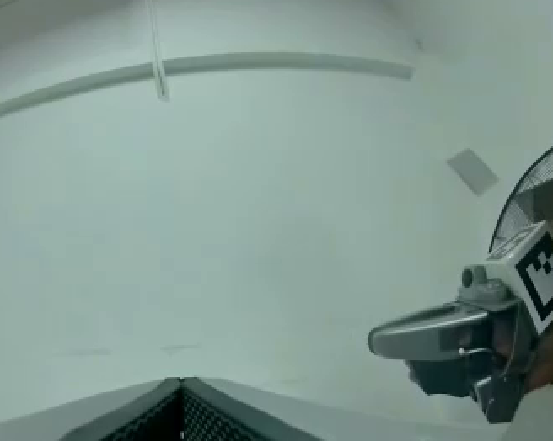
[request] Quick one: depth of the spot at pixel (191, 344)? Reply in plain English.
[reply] From the viewpoint of this photo, the spot at pixel (191, 344) is 703 millimeters away.
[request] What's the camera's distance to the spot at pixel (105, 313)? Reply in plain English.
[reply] The scene depth at the spot at pixel (105, 313) is 646 millimeters.
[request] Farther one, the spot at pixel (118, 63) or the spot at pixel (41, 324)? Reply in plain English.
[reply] Of the pair the spot at pixel (118, 63) and the spot at pixel (41, 324), the one farther out is the spot at pixel (118, 63).
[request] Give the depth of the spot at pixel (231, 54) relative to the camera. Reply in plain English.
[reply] The camera sees the spot at pixel (231, 54) at a depth of 1024 millimeters.
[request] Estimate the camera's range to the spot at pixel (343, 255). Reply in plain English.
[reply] The spot at pixel (343, 255) appears at a camera distance of 935 millimeters.
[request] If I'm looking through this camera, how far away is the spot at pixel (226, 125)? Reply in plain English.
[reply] The spot at pixel (226, 125) is at a depth of 965 millimeters.
